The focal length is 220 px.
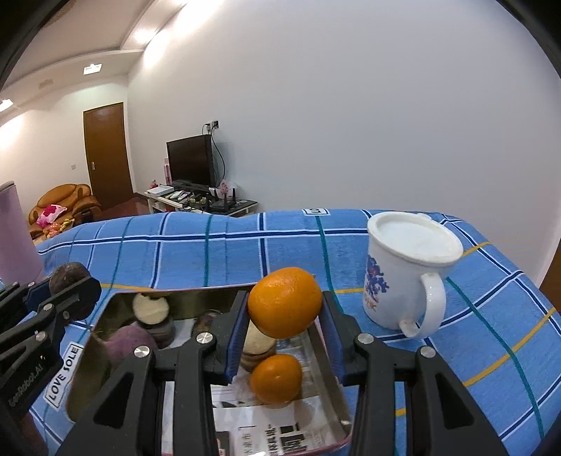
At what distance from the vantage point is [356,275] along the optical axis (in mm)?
260

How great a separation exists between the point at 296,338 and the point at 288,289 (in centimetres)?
10.7

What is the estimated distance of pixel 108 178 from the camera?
9.923ft

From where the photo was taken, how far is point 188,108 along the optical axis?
1686mm

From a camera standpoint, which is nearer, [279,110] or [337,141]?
[337,141]

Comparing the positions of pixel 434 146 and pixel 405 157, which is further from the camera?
pixel 405 157

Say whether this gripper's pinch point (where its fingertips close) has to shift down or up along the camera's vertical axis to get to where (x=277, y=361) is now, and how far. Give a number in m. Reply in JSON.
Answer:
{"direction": "down", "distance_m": 0.048}

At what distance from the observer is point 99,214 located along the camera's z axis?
231.3 centimetres

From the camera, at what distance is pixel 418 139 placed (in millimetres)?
790

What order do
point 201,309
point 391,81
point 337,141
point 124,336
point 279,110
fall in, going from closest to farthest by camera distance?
point 124,336, point 201,309, point 391,81, point 337,141, point 279,110

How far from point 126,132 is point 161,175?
1.950 m

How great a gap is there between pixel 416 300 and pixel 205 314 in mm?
187

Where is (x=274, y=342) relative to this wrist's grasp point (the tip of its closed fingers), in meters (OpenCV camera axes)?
(-0.007, 0.040, 0.022)

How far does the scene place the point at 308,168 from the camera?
124.0cm

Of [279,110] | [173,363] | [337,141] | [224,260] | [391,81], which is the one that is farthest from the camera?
[279,110]

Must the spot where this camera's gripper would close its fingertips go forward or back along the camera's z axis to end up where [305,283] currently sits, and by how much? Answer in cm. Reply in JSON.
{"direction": "back", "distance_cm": 2.4}

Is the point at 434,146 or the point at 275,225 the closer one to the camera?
the point at 275,225

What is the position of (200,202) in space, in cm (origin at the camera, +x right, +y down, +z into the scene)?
(-64.2, -30.6, 156.3)

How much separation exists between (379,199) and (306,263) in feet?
3.122

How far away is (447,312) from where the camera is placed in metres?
0.182

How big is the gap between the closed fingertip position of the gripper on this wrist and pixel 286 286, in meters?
0.031

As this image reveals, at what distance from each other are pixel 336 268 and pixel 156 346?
218mm

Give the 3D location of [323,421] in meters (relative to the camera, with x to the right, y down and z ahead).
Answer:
(0.029, 0.127, 0.111)

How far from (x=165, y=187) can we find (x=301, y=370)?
94.51 inches

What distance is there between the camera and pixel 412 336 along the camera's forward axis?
0.149m

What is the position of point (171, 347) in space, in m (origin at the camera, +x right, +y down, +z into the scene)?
(-0.108, 0.102, 0.170)

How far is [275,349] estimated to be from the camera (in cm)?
15.0
